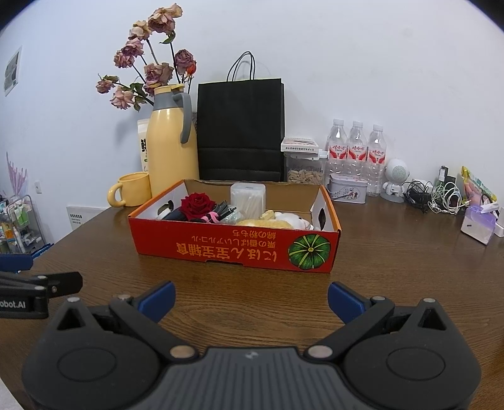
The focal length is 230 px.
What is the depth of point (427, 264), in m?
0.337
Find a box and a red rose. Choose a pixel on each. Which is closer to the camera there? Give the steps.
Box: pixel (291, 249), depth ~ 31.8 cm
Red rose: pixel (197, 205), depth ~ 37.3 cm
Compare the depths: 31.8 < 37.3
Closer to the camera: box
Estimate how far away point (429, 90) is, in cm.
50.3
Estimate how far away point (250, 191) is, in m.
0.424
